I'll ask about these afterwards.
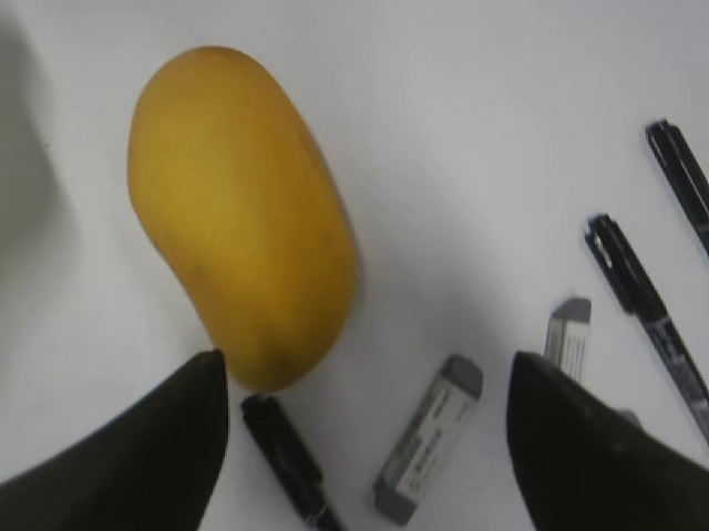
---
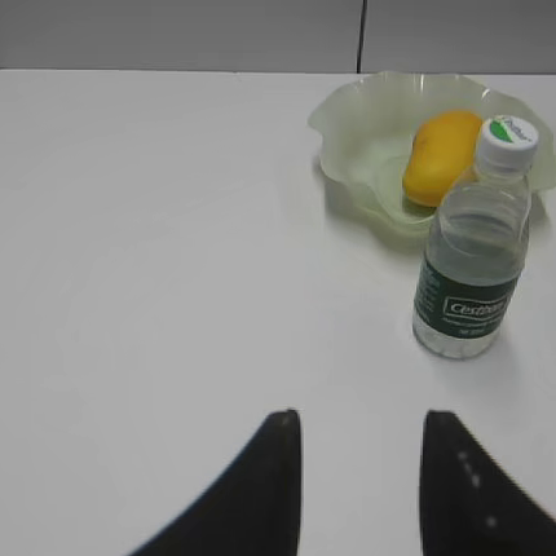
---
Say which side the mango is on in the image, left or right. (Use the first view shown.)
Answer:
Left
